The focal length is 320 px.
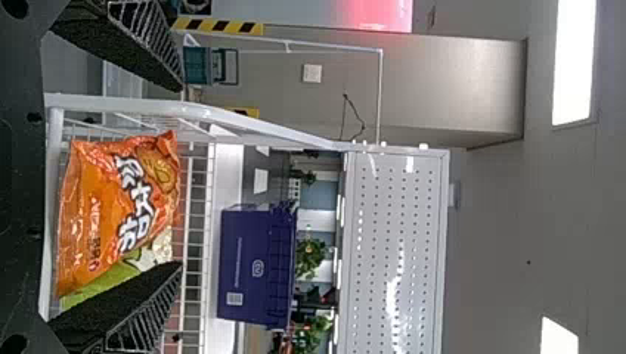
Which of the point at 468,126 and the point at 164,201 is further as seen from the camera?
the point at 468,126

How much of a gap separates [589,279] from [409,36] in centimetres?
180.6

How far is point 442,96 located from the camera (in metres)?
2.228

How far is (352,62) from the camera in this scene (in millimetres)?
2228

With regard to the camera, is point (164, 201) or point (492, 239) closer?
point (164, 201)

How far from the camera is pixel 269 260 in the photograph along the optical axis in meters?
1.406

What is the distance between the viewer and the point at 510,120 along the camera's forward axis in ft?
7.297

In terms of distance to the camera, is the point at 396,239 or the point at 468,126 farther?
the point at 468,126

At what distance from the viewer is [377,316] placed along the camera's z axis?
1.965 feet

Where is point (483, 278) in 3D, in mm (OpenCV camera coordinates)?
(1419, 854, 2646)

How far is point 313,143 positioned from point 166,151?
0.223 m

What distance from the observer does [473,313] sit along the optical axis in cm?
277.4

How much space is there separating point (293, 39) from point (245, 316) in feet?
6.019

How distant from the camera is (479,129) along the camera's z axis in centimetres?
222.2

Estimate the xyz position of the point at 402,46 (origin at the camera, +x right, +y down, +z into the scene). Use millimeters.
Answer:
(628, -912, 2243)

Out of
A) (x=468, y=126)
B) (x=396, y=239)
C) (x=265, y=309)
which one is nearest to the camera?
(x=396, y=239)

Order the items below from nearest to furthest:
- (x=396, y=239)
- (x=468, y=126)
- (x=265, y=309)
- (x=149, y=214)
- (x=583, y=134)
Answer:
(x=149, y=214), (x=396, y=239), (x=265, y=309), (x=583, y=134), (x=468, y=126)

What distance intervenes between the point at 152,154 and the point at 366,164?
14.04 inches

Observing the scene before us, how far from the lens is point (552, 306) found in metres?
1.875

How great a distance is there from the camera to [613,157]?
5.115 ft

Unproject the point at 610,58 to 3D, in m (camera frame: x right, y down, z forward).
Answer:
(1.519, -0.601, 1.621)

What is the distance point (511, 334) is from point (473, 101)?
167.1 centimetres

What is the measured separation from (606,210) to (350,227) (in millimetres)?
1704
